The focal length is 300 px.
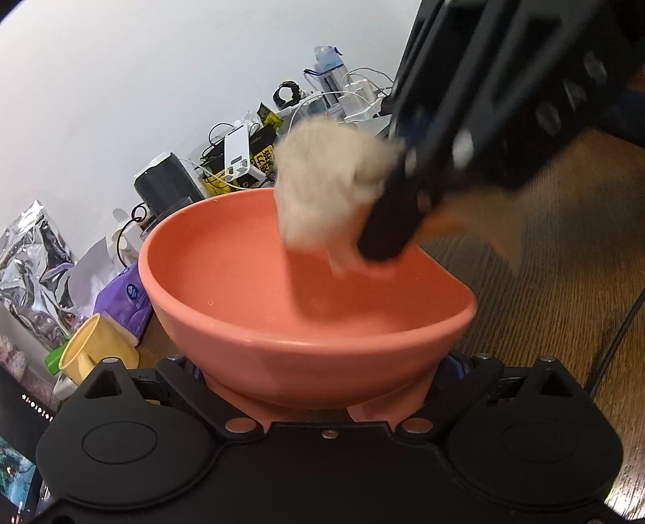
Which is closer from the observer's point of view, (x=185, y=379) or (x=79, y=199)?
(x=185, y=379)

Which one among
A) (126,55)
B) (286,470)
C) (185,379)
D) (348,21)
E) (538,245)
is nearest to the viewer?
(286,470)

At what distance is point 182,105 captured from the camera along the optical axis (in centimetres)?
55.9

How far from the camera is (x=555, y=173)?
8.83 inches

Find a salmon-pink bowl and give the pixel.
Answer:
(242,290)

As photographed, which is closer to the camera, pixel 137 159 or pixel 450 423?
pixel 450 423

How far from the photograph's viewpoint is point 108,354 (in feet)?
0.87

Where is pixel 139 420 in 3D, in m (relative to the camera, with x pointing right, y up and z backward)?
(-0.045, -0.036, -0.054)

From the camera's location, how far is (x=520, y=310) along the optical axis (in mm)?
153

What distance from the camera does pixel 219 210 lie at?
0.15 m

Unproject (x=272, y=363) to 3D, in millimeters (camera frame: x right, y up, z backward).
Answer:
(-13, -23, -67)

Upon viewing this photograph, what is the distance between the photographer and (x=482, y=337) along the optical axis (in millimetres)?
154

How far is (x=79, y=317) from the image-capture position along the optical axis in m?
0.31

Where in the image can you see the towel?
[323,194]

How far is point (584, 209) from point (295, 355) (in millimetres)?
249

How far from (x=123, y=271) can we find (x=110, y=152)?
288 millimetres

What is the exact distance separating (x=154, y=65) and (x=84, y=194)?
32.9cm

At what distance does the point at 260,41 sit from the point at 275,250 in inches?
31.33

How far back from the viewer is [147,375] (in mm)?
82
